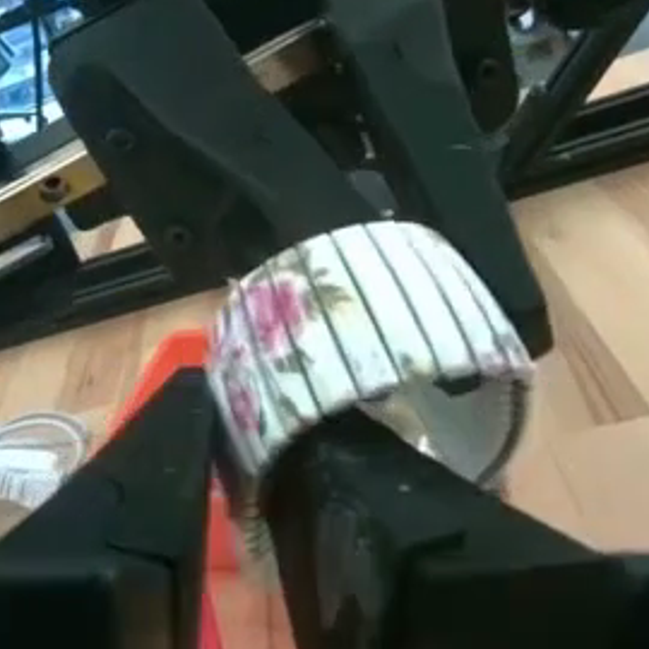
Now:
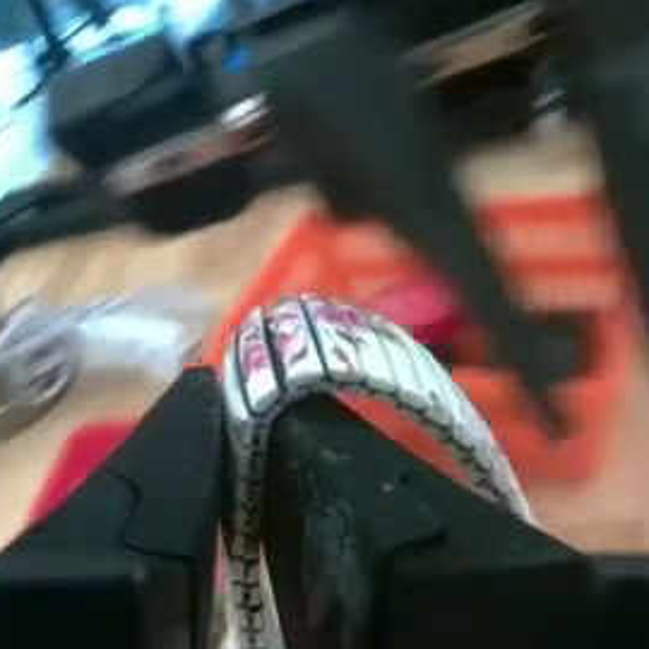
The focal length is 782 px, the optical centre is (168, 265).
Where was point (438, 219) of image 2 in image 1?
moved
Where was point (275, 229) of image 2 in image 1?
[150, 344]
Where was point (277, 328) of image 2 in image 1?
moved
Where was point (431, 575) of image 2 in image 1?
on the gripper
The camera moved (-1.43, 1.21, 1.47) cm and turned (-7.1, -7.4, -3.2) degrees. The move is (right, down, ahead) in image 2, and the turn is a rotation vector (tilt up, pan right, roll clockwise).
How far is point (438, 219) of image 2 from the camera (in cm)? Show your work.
In image 1: it moved, so can't triangulate
Depth ≈ 13.4 cm
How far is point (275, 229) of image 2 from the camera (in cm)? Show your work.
In image 1: (150, 344)
Lens distortion: small
Corrected for the turn = (150, 344) rotated by (7.1, 7.4, 3.2) degrees = (250, 249)
Disparity in x = 250 - 275 = -25 px
Pixels from centre = 250 - 168 = 82 px
Depth = (focal length × move right - pixels from centre × move ahead) / disparity = (782 × (-1.43) - 82 × 1.47) / (-25) = (-1118.26 - 120.54) / (-25) = -1238.8 / (-25) = 49.6 cm
